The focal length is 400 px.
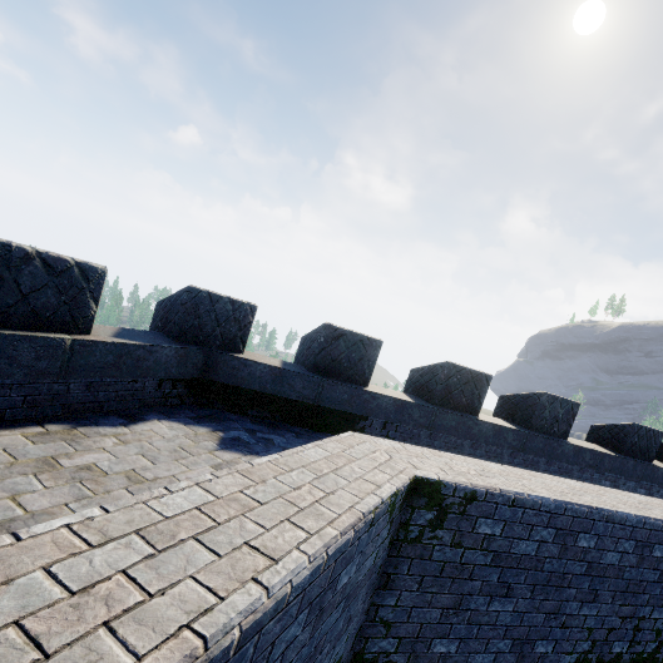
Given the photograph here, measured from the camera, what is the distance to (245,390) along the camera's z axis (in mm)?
7365

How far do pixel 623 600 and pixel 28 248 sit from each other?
28.3 feet

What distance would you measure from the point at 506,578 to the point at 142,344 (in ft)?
18.5

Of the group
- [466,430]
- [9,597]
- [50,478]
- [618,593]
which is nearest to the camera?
[9,597]

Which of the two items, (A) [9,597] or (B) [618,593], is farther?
(B) [618,593]

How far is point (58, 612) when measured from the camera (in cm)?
135

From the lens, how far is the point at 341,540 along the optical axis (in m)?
2.40

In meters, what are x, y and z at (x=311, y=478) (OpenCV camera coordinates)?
(-0.15, 1.16, 3.07)

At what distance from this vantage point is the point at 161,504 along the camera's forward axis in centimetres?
214

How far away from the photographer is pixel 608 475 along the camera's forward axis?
10.5 metres

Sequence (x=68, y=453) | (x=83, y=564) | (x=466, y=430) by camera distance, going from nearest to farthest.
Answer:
1. (x=83, y=564)
2. (x=68, y=453)
3. (x=466, y=430)

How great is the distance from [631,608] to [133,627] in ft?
22.4

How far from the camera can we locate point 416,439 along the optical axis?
8565 millimetres

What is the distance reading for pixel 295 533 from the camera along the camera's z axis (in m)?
2.25

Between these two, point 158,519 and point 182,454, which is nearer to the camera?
point 158,519

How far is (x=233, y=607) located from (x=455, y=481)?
10.1 feet

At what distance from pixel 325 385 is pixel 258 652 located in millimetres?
6047

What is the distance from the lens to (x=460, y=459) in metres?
5.03

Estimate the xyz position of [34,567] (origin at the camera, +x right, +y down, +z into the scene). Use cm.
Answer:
(-113, 91, 151)

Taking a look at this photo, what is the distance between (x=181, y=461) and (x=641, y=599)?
656 centimetres

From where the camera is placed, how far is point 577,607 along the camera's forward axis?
194 inches

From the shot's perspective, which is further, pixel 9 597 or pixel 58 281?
pixel 58 281

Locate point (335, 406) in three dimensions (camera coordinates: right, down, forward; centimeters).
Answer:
(9, 154, 791)
